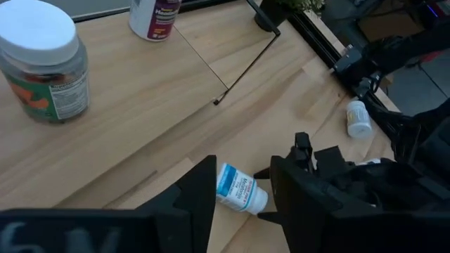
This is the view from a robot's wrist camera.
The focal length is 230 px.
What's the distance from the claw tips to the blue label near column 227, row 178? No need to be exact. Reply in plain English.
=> 9 inches, roughly.
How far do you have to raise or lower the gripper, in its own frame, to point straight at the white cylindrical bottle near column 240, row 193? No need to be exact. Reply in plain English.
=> You'd move 6 inches down.
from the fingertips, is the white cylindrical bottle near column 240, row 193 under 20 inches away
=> Yes.
